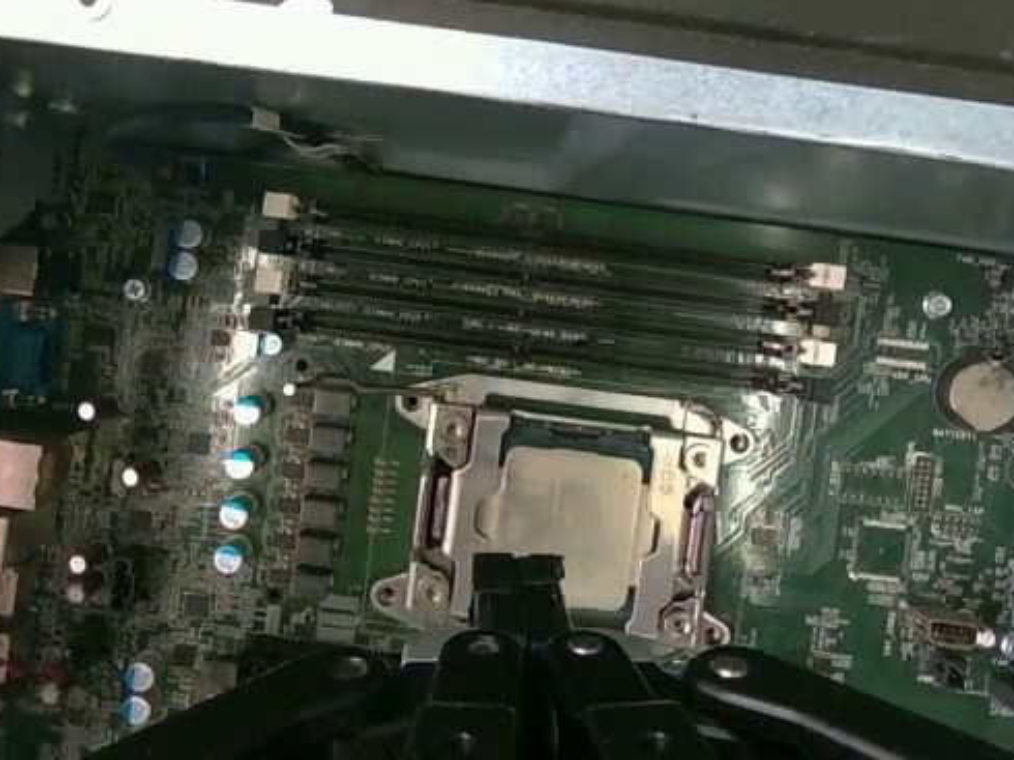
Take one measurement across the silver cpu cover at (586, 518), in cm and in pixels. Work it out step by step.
True size ≈ 8.2 cm
Edge pixels: (420, 498), (712, 534)
Size in the image = sqrt((712 - 420)^2 + (534 - 498)^2) = 294 px
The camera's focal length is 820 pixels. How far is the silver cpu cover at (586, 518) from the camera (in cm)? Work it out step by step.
Distance = focal length * true size / size in the image = 820 * 8.2 / 294 = 22.9 cm
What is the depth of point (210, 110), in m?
0.18
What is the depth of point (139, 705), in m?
0.23
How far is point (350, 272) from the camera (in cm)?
23.2
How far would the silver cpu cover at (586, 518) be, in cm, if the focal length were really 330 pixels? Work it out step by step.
Distance = focal length * true size / size in the image = 330 * 8.2 / 294 = 9.2 cm
